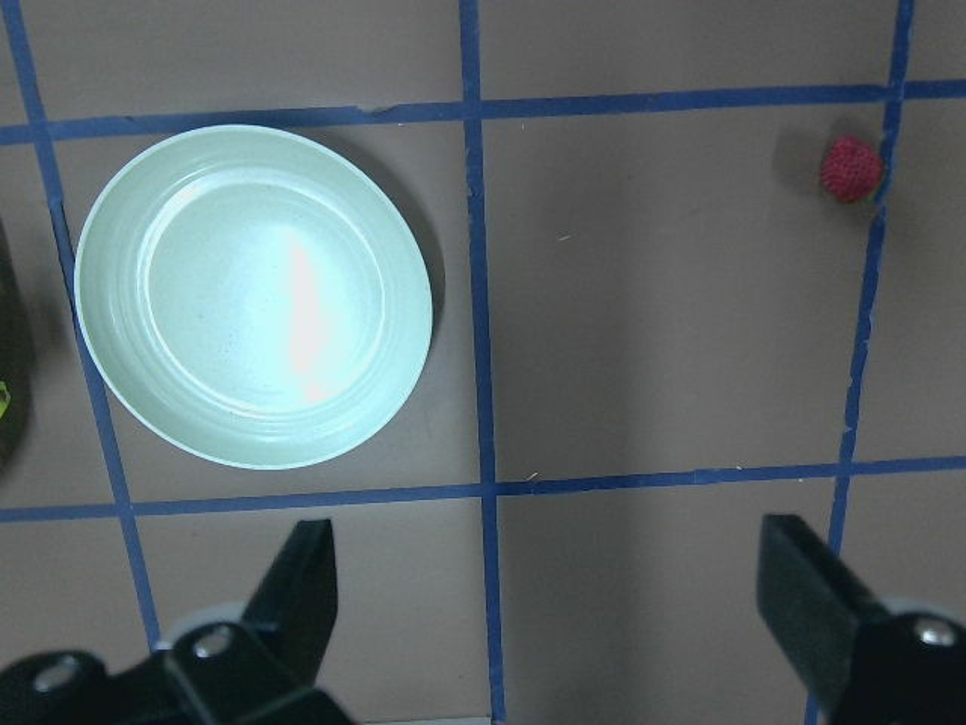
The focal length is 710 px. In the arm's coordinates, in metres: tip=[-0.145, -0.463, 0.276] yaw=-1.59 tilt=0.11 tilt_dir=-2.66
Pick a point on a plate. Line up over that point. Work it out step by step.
Plate: pixel (252, 298)
Where the gripper would land: (499, 287)
Error right in the picture ≈ -0.146 m
Error up in the picture ≈ -0.001 m
Picture right, in the arm's axes = (cos(yaw), sin(yaw)) = (cos(-1.59), sin(-1.59)) = (-0.019, -1.000)
Picture up, in the arm's axes = (-sin(yaw), cos(yaw)) = (1.000, -0.019)
Move = error right × picture right + error up × picture up = -0.146 × (-0.019, -1.000) + (-0.001) × (1.000, -0.019) = (0.002, 0.146) m
Goal = tip + move = (-0.145, -0.463) + (0.002, 0.146) = (-0.143, -0.317) m
Length of the move = √(0.002² + 0.146²) = 0.146 m
Lined up before the move (within 0.02 m)? 0.146 ≥ 0.02, so no
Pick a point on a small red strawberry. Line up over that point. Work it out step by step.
Small red strawberry: pixel (853, 166)
Where the gripper would land: (499, 287)
Error right in the picture ≈ 0.194 m
Error up in the picture ≈ 0.068 m
Picture right, in the arm's axes = (cos(yaw), sin(yaw)) = (cos(-1.59), sin(-1.59)) = (-0.019, -1.000)
Picture up, in the arm's axes = (-sin(yaw), cos(yaw)) = (1.000, -0.019)
Move = error right × picture right + error up × picture up = 0.194 × (-0.019, -1.000) + 0.068 × (1.000, -0.019) = (0.064, -0.195) m
Goal = tip + move = (-0.145, -0.463) + (0.064, -0.195) = (-0.081, -0.658) m
Length of the move = √(0.064² + (-0.195)²) = 0.205 m
Lined up before the move (within 0.02 m)? 0.205 ≥ 0.02, so no
